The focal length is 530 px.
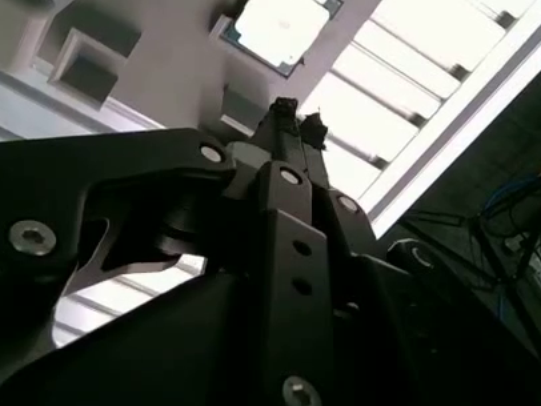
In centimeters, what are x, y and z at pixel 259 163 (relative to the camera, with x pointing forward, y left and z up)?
(13.5, 0.3, 1.0)

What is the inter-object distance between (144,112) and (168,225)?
9.69 inches

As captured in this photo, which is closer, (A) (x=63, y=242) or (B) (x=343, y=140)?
(A) (x=63, y=242)

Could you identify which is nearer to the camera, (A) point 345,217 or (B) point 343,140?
(A) point 345,217

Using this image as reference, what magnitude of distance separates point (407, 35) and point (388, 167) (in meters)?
0.095

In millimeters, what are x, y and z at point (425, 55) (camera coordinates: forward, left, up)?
(331, -97, 93)

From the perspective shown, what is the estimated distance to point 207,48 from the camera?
31.6 cm

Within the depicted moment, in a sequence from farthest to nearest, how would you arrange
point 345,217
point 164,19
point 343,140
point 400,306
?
1. point 343,140
2. point 164,19
3. point 345,217
4. point 400,306

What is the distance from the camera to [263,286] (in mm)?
81

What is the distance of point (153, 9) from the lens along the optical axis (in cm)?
30.2

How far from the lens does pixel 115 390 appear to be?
62 millimetres

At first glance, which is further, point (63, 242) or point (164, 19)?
point (164, 19)

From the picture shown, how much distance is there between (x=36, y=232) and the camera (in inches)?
2.94

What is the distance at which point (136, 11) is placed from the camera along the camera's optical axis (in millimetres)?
302

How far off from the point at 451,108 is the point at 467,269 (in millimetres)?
927

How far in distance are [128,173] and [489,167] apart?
141.1 centimetres

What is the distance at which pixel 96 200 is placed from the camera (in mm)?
92

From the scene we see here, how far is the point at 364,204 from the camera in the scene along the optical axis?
1.293 ft

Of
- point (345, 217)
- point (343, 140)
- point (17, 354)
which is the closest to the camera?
point (17, 354)

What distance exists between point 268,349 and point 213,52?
0.901ft

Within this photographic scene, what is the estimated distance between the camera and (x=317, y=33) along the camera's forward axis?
0.299 metres

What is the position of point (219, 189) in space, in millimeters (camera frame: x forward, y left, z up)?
(114, 11, 3)
